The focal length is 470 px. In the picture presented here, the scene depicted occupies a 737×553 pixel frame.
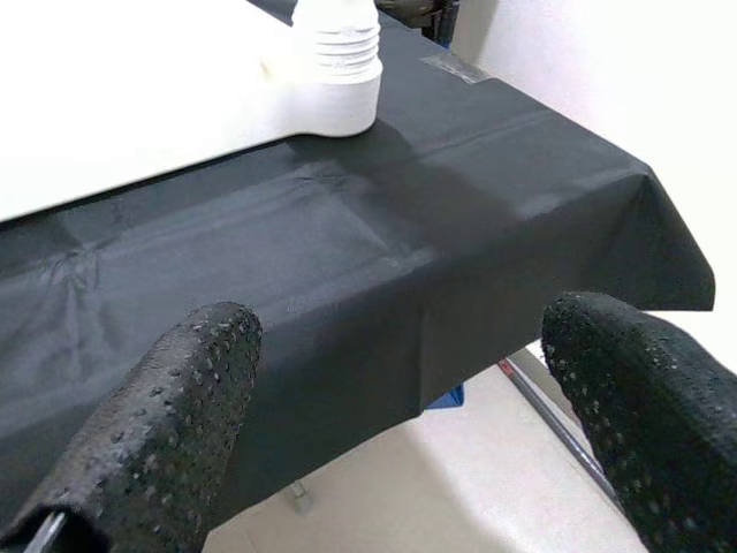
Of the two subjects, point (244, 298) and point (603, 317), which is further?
point (244, 298)

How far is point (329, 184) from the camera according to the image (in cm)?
28.1

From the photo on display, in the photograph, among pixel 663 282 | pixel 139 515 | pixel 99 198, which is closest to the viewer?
pixel 139 515

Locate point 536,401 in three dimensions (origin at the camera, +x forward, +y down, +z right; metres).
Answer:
(0.942, 0.245, 0.318)

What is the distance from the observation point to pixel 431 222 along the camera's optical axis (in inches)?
10.23

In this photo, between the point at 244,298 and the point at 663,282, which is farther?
the point at 663,282

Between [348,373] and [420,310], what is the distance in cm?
4.9

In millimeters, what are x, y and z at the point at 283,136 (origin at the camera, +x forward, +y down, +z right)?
(309, -93, -60)

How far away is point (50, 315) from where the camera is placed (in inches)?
8.10

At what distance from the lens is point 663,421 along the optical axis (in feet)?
0.216

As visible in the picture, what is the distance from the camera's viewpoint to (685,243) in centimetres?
32.1

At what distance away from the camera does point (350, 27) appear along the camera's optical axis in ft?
0.844

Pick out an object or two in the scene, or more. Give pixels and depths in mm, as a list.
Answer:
- threaded socket [337,69]: 269 mm

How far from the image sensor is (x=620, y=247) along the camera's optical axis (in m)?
0.321

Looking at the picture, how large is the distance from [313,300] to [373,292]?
30 millimetres

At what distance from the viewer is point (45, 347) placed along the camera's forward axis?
0.638 feet

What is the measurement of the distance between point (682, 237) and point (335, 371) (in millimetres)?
253

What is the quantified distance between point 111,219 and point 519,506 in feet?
2.583
